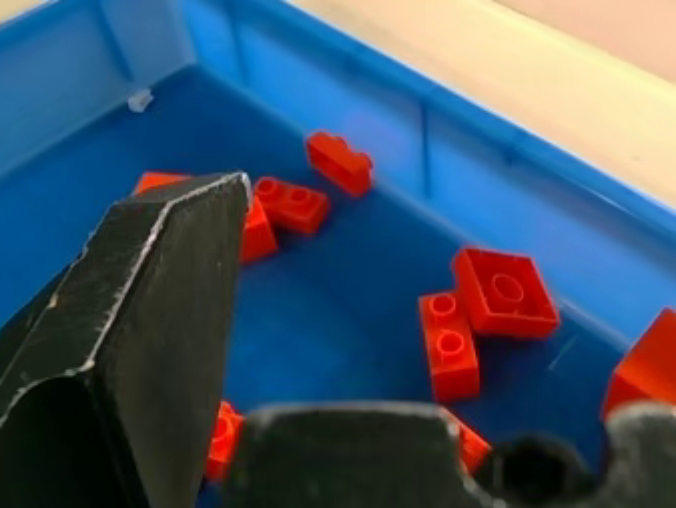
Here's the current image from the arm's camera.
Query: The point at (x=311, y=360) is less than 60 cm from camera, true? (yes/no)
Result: Yes.
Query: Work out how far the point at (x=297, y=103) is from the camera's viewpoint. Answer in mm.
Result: 337
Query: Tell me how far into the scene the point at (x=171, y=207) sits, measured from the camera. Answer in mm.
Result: 81
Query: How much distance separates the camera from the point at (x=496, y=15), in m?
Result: 0.388
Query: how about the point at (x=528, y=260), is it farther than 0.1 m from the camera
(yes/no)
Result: Yes.
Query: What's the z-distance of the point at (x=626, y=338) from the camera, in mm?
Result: 250
